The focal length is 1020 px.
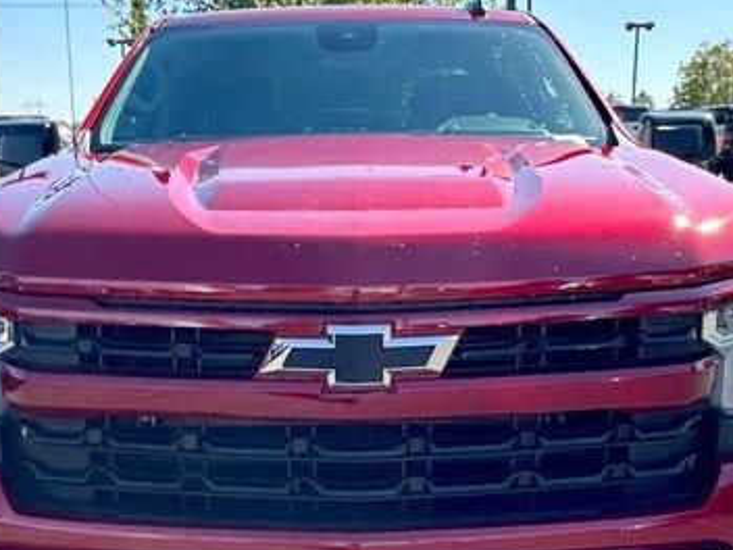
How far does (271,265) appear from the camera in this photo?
1.81 m

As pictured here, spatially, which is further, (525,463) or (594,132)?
(594,132)

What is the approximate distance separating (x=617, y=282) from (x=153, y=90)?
2.06 m

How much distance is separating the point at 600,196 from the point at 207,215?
79 cm

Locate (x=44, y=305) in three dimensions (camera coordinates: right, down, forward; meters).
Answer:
(-0.59, 0.06, 1.86)

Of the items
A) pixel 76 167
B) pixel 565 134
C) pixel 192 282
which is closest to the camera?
pixel 192 282

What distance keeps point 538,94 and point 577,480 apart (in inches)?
69.9

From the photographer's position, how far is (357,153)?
2554 mm

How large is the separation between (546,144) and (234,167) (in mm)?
914

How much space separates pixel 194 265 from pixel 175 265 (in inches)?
1.4

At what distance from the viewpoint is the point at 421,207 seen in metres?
1.99

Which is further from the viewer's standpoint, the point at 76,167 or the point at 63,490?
the point at 76,167

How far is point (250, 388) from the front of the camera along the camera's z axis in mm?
1813

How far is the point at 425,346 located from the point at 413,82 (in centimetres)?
176

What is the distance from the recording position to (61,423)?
189 centimetres

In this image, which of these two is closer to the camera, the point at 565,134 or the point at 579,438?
the point at 579,438

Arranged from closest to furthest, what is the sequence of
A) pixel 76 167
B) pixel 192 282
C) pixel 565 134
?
pixel 192 282 < pixel 76 167 < pixel 565 134

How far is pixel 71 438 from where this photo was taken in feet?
6.22

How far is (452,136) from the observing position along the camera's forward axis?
2.95 meters

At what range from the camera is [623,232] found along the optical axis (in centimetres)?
193

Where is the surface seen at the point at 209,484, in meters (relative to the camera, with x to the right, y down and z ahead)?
(-0.29, 0.39, 1.87)

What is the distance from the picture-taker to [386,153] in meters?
2.56

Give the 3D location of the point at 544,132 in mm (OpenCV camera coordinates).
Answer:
(535, -428, 3122)
